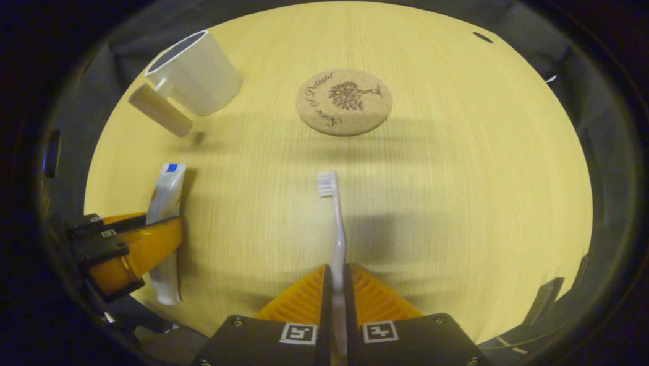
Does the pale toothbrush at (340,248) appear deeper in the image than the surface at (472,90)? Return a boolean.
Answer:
False
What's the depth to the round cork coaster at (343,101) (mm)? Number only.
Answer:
167
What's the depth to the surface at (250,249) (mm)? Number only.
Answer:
142
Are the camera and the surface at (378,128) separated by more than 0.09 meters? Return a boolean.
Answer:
True
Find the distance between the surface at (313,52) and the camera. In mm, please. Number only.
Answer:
200
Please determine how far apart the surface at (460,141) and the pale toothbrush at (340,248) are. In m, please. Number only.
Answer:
0.150
